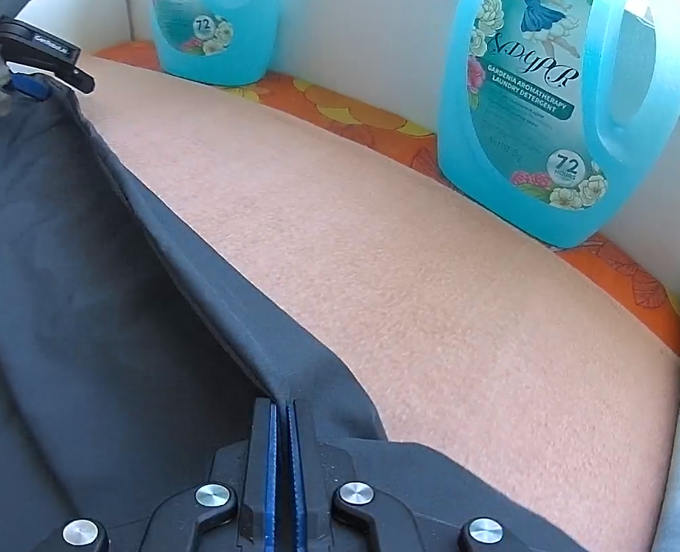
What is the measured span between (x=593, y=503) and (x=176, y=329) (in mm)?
225

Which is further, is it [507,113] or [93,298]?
[507,113]

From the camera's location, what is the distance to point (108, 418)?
0.15 metres

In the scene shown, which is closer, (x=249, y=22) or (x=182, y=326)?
(x=182, y=326)

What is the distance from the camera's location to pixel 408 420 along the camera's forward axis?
0.18m

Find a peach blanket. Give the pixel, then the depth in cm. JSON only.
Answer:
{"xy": [408, 257], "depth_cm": 24.4}

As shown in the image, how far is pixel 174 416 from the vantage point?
0.506 ft

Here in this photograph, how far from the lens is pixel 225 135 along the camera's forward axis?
0.31 meters

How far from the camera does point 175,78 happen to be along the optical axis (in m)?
0.39

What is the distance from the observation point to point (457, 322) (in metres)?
0.22

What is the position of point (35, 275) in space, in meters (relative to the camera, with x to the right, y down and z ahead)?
(-0.165, -0.003, 0.186)

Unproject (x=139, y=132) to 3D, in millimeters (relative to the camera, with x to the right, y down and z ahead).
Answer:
(-160, -122, 303)

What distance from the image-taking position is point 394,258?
241mm

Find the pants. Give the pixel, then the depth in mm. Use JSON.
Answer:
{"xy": [12, 352], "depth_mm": 152}

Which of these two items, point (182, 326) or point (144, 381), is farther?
point (182, 326)

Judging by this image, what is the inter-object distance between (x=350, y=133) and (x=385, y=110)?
0.203ft

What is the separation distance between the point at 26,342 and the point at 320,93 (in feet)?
1.12

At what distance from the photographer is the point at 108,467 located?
0.13 meters

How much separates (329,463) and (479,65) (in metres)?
0.25
